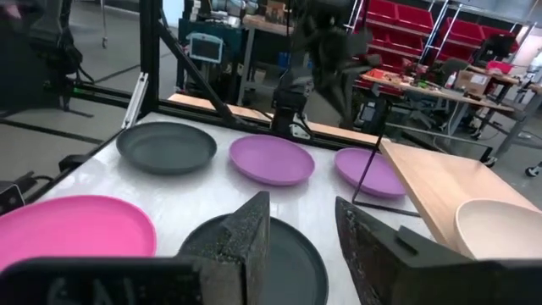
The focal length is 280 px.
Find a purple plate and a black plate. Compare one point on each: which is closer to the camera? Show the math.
Purple plate: at (268, 158), depth ≈ 63.9 cm
Black plate: at (168, 148), depth ≈ 57.9 cm
Depths: 57.9 < 63.9
Closer: black plate
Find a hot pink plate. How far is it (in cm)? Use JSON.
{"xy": [78, 225], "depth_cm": 36.3}
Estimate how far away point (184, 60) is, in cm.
67.0
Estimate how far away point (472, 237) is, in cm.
28.6
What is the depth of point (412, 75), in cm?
310.2
